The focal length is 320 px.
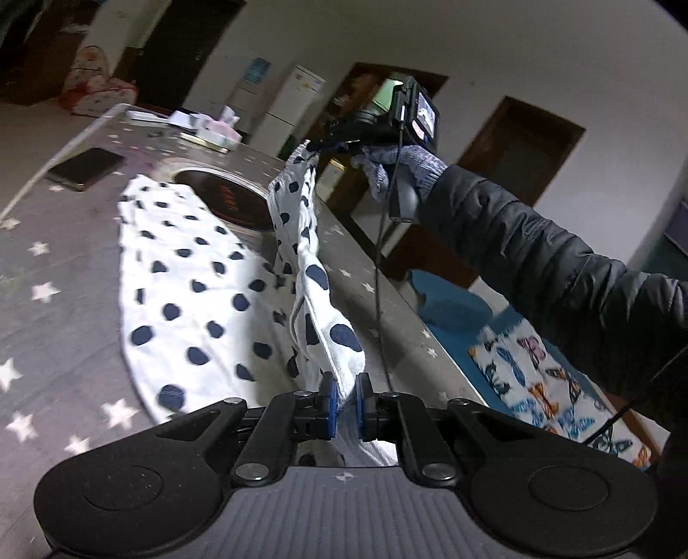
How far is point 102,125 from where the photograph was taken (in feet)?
1.583

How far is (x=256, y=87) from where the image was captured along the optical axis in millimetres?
3852

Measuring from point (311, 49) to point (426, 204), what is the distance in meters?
5.043

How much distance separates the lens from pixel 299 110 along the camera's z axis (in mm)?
3986

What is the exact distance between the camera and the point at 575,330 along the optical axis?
0.264 metres

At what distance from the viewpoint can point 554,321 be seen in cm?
28.1

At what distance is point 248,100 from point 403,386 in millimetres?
4958

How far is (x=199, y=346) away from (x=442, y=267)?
2.597m

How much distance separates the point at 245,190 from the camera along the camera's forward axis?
654 mm

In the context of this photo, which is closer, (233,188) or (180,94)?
(233,188)

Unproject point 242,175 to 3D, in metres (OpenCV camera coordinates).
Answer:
(-0.257, -0.314, 0.724)

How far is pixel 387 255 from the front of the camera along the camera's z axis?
115.01 inches

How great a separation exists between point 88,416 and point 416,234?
2779mm

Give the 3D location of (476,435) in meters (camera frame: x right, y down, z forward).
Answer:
(0.034, 0.035, 0.073)

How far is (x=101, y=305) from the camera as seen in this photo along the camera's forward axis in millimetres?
215

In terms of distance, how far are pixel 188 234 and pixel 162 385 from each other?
23.0 centimetres

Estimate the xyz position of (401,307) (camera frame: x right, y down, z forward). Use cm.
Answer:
(11.0, 1.1, 62.7)

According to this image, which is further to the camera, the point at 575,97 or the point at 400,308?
the point at 575,97

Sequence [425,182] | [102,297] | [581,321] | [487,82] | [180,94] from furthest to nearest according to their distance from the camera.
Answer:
[180,94] > [487,82] > [425,182] > [581,321] > [102,297]

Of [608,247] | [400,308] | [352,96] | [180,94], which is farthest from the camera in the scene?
[352,96]

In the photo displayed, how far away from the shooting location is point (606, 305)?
0.235 meters

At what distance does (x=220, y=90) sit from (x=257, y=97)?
1.921 ft

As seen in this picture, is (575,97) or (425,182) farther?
(575,97)
